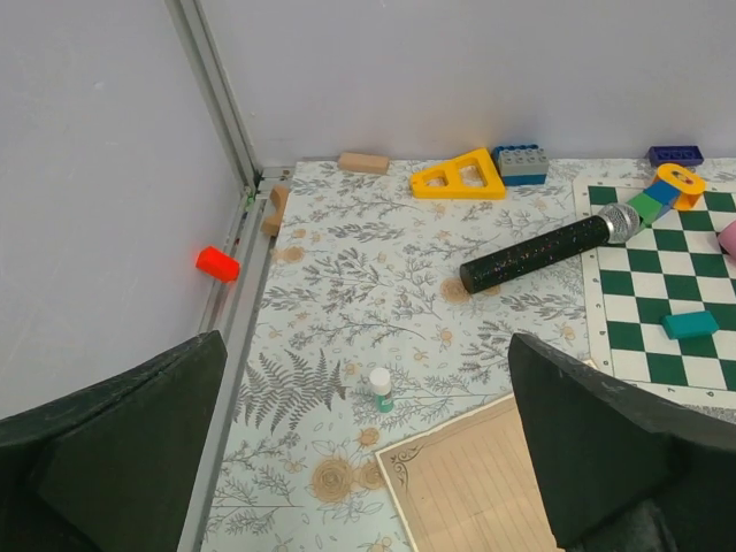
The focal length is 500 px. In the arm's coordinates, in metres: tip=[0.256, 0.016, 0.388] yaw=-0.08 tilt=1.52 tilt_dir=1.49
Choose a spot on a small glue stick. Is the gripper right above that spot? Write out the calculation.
Small glue stick: pixel (378, 374)
Spot straight below the gripper: (404, 549)
Offset right in the picture ≈ -0.016 m
Offset up in the picture ≈ 0.136 m
Picture right, in the arm's axes = (cos(yaw), sin(yaw)) = (cos(-0.08), sin(-0.08)) = (0.997, -0.080)
Picture up, in the arm's axes = (-sin(yaw), cos(yaw)) = (0.080, 0.997)
Move = offset right · picture right + offset up · picture up = -0.016 · (0.997, -0.080) + 0.136 · (0.080, 0.997) = (-0.005, 0.137) m
New position = tip + move = (0.256, 0.016) + (-0.005, 0.137) = (0.251, 0.153) m
Length of the move = √((-0.005)² + 0.137²) = 0.137 m
Lined up (within 0.02 m)? 0.137 ≥ 0.02, so no
